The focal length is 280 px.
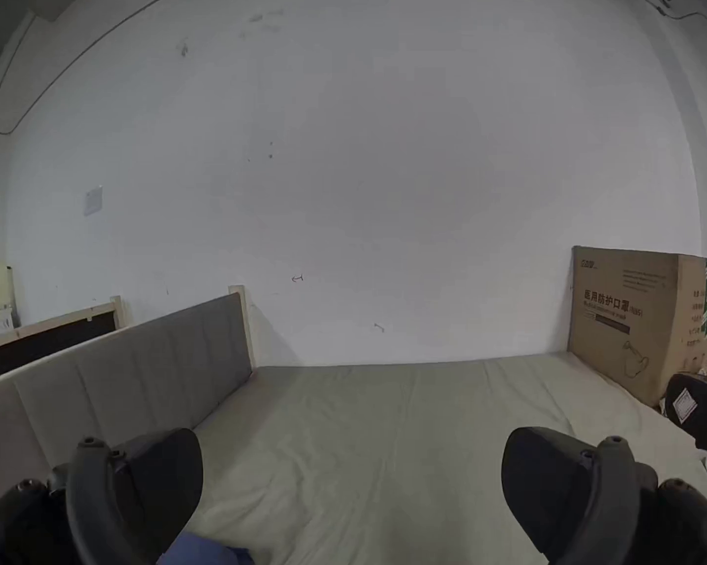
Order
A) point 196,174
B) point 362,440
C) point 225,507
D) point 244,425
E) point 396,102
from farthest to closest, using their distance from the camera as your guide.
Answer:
point 196,174
point 396,102
point 244,425
point 362,440
point 225,507

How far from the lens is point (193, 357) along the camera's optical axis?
75.6 centimetres

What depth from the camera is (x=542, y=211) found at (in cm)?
101.3

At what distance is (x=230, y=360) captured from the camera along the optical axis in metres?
0.968

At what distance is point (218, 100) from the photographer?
1.081 metres

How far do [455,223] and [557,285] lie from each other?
0.562 metres

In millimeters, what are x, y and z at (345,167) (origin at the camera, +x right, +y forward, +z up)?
(-33, 1078, 468)

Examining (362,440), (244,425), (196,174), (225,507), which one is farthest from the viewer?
(196,174)

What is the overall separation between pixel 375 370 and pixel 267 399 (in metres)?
0.443

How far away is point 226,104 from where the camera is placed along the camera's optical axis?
1.080 m

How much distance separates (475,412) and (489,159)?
3.163 feet

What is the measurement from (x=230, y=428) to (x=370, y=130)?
1192 millimetres

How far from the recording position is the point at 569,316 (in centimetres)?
105.3

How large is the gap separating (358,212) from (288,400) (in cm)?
75.2

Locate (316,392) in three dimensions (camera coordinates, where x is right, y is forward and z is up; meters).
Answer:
(-0.132, 0.931, -0.386)

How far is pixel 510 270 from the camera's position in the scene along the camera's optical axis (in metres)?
1.061

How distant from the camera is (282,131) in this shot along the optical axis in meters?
1.079

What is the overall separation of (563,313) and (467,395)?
683 mm

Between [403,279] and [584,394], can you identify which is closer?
[584,394]

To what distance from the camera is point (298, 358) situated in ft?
3.903

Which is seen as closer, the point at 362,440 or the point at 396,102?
the point at 362,440

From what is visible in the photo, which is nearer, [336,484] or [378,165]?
[336,484]

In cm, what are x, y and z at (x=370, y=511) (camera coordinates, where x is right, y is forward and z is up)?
(3.3, 40.8, -42.8)
